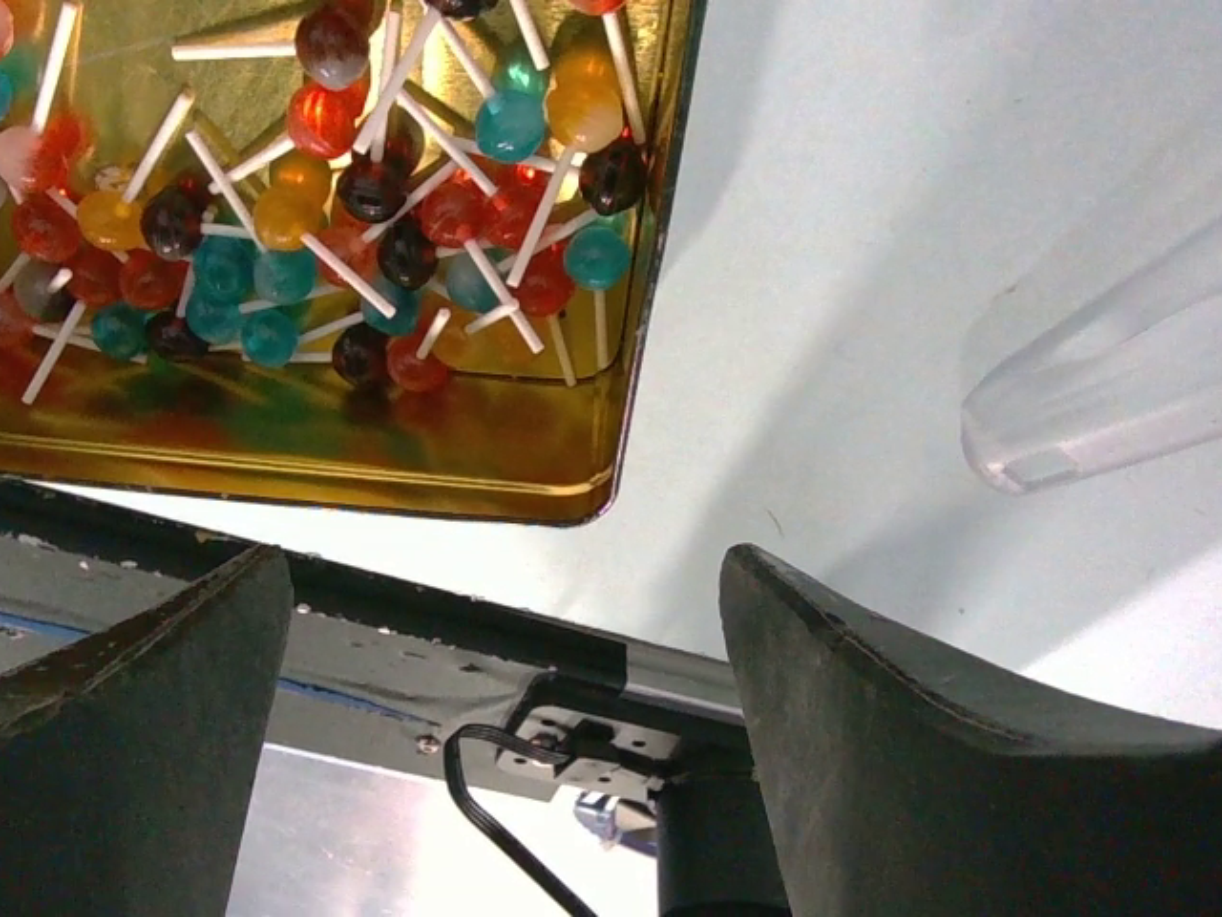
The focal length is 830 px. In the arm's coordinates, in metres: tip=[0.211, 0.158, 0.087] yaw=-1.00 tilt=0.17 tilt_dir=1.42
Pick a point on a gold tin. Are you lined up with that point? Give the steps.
Gold tin: pixel (495, 449)
Going straight down, the gripper lands at: (541, 321)
Offset right in the image ≈ -0.009 m
Offset up in the image ≈ -0.025 m
Image right, in the arm's axes = (cos(yaw), sin(yaw)) = (cos(-1.00), sin(-1.00)) = (0.540, -0.841)
Image up, in the arm's axes = (-sin(yaw), cos(yaw)) = (0.841, 0.540)
Move = offset right * image right + offset up * image up = -0.009 * (0.540, -0.841) + (-0.025) * (0.841, 0.540) = (-0.026, -0.006) m
Goal = tip + move = (0.211, 0.158) + (-0.026, -0.006) = (0.185, 0.152) m
Length of the move = sqrt((-0.026)^2 + (-0.006)^2) = 0.027 m
Lined up (within 0.02 m)? 0.027 >= 0.02, so no
